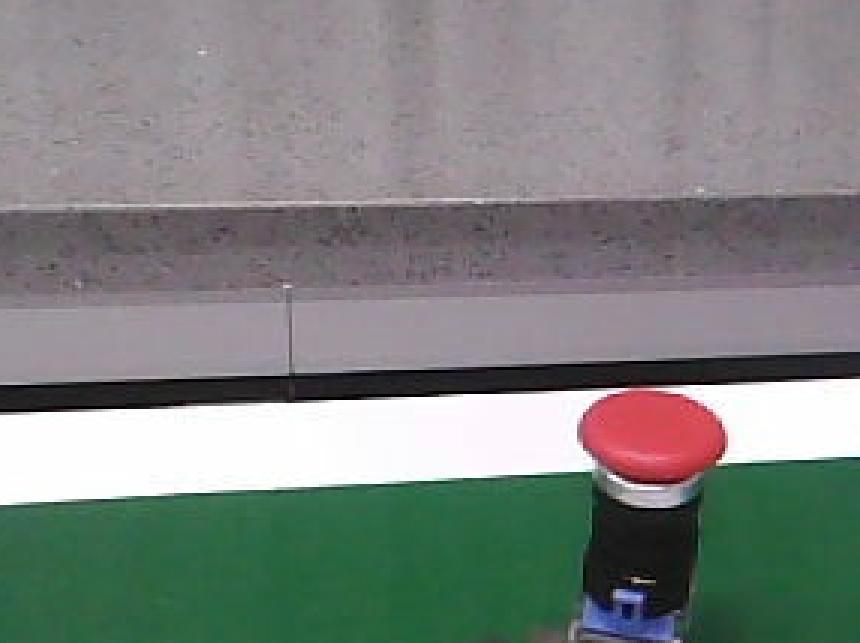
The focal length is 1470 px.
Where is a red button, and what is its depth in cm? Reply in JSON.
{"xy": [641, 434], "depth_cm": 36.0}
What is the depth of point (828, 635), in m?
0.421
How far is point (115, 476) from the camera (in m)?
0.599
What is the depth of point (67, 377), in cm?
64.0
